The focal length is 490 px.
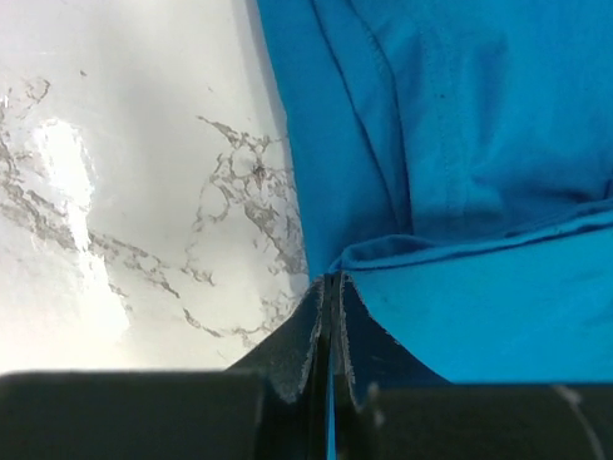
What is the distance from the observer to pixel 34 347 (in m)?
0.160

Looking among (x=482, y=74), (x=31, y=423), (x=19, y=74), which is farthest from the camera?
(x=482, y=74)

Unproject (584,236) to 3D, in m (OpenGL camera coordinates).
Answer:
(0.104, -0.002, -0.177)

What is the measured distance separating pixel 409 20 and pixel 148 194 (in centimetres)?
9.5

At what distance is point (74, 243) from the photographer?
0.499 ft

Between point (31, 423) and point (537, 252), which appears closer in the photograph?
point (31, 423)

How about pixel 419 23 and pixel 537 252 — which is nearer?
pixel 419 23

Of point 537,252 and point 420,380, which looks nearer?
point 420,380

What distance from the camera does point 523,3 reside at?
0.153 meters

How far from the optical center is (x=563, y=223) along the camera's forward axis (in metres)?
0.173

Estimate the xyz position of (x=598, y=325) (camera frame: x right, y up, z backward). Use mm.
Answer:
(129, -42, -209)

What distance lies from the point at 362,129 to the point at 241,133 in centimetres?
3.9

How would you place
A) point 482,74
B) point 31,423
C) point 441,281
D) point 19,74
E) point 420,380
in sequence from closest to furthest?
point 31,423 → point 420,380 → point 19,74 → point 482,74 → point 441,281

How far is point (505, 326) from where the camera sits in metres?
0.190

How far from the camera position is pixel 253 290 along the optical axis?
0.573 ft

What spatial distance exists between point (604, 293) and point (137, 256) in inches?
7.25

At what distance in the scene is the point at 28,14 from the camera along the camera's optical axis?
0.423 feet

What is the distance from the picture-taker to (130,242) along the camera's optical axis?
0.157 metres

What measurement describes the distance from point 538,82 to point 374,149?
0.062m

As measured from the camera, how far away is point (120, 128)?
0.144 m

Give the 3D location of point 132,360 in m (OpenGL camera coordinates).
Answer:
(-0.059, -0.045, -0.171)

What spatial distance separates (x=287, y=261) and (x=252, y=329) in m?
0.029

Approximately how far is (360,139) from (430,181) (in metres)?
0.027
